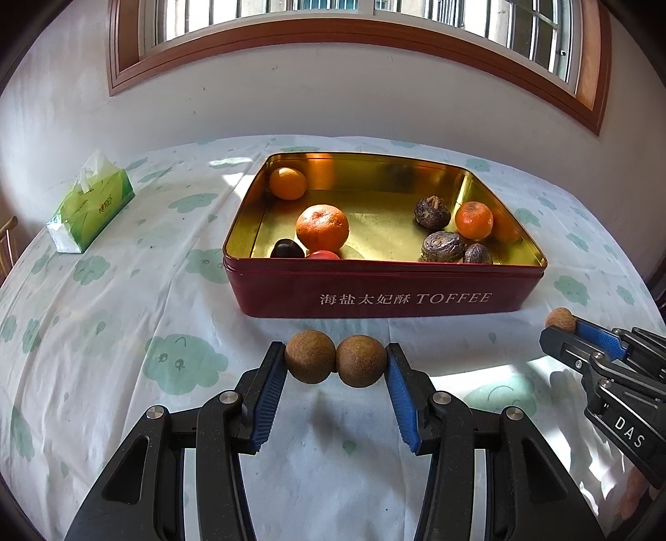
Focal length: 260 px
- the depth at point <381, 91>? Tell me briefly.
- Looks like 46.6 cm.
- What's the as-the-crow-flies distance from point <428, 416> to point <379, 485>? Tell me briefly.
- Best guess: 6.8 cm.
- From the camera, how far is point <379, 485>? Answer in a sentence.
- I'd say 9.8 cm.
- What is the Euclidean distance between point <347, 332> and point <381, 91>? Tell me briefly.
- 56.9 cm
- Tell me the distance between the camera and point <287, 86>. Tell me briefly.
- Around 46.6 cm.
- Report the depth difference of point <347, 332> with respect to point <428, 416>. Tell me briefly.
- Looks like 9.4 cm.
